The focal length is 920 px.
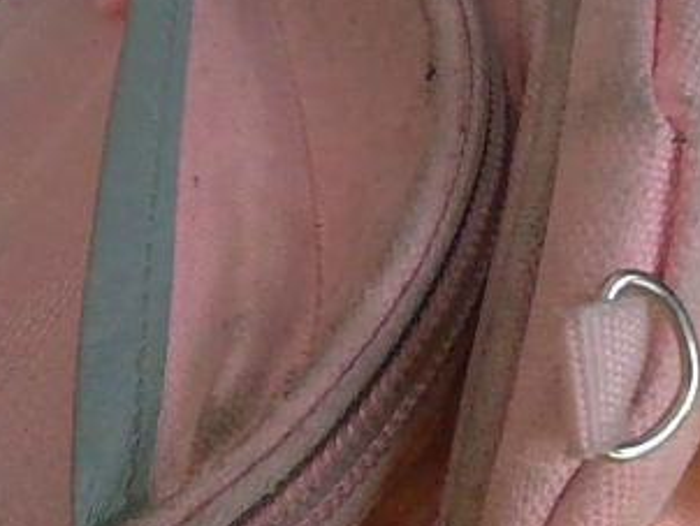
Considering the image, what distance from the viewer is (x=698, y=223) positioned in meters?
0.076

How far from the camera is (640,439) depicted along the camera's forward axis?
0.072 m

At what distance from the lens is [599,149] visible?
76mm

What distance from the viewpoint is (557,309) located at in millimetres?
74

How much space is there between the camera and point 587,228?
0.075 metres

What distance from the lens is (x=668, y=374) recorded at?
74 mm

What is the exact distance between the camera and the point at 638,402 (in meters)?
0.073

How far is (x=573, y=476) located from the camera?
7.1 cm

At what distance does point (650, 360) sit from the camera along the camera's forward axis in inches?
2.91
